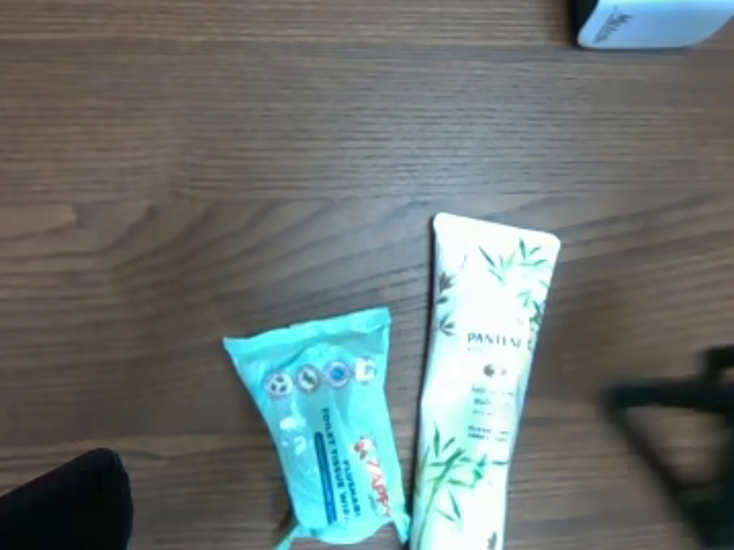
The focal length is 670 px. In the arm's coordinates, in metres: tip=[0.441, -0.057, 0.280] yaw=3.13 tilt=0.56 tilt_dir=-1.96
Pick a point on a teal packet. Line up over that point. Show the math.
Teal packet: at (311, 364)
Spot straight below the gripper: (352, 344)
Error right in the picture ≈ -0.021 m
Error up in the picture ≈ -0.010 m
Picture right, in the arm's axes = (cos(yaw), sin(yaw)) = (cos(3.13), sin(3.13)) = (-1.000, 0.012)
Picture up, in the arm's axes = (-sin(yaw), cos(yaw)) = (-0.012, -1.000)
Move = error right × picture right + error up × picture up = -0.021 × (-1.000, 0.012) + (-0.010) × (-0.012, -1.000) = (0.021, 0.010) m
Goal = tip + move = (0.441, -0.057) + (0.021, 0.010) = (0.462, -0.047) m
Distance to move = √(0.021² + 0.010²) = 0.023 m
Lined up before the move (within 0.02 m)? 0.023 ≥ 0.02, so no
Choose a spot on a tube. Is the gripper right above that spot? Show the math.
Tube: at (493, 270)
Spot straight below the gripper: (352, 344)
Error right in the picture ≈ 0.077 m
Error up in the picture ≈ 0.041 m
Picture right, in the arm's axes = (cos(yaw), sin(yaw)) = (cos(3.13), sin(3.13)) = (-1.000, 0.012)
Picture up, in the arm's axes = (-sin(yaw), cos(yaw)) = (-0.012, -1.000)
Move = error right × picture right + error up × picture up = 0.077 × (-1.000, 0.012) + 0.041 × (-0.012, -1.000) = (-0.077, -0.040) m
Goal = tip + move = (0.441, -0.057) + (-0.077, -0.040) = (0.364, -0.097) m
Distance to move = √((-0.077)² + (-0.040)²) = 0.087 m
Lined up (within 0.02 m)? 0.087 ≥ 0.02, so no
